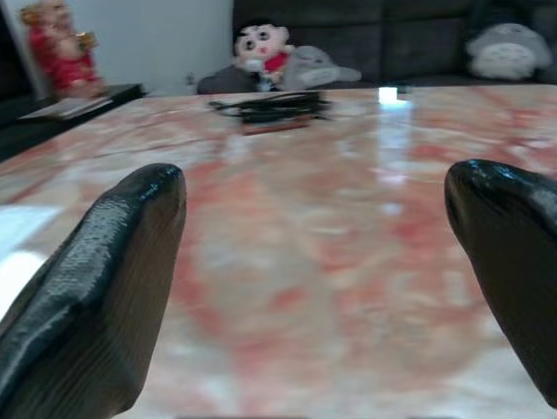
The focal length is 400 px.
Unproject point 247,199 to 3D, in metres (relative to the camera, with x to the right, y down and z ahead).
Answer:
(-0.035, -0.012, 0.434)

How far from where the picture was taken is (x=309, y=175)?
0.474m

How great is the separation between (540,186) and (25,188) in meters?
0.591

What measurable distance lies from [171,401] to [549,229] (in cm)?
21.7

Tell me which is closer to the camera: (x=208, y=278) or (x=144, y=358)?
(x=144, y=358)

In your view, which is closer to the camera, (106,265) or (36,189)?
(106,265)

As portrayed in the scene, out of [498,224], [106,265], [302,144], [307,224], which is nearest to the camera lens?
[106,265]

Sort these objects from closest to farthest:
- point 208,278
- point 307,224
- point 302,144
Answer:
point 208,278 < point 307,224 < point 302,144

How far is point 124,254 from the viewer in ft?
0.208

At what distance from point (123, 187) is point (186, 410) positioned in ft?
0.608

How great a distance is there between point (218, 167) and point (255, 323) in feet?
0.940

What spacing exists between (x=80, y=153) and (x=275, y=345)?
526mm

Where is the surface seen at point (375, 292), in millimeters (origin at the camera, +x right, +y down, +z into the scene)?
(68, 59, 290)

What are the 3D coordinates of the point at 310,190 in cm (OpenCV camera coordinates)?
(3.3, -2.2, 43.8)

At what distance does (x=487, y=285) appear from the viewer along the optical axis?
0.091m

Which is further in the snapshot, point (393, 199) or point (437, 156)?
point (437, 156)

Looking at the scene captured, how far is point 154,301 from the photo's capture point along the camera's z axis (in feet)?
0.264

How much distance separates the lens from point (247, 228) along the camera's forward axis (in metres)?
0.379

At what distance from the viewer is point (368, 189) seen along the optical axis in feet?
1.407

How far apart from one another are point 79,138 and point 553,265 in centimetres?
78.3

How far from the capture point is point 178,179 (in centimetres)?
9.5

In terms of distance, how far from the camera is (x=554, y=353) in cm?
7.2

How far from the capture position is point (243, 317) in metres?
0.279
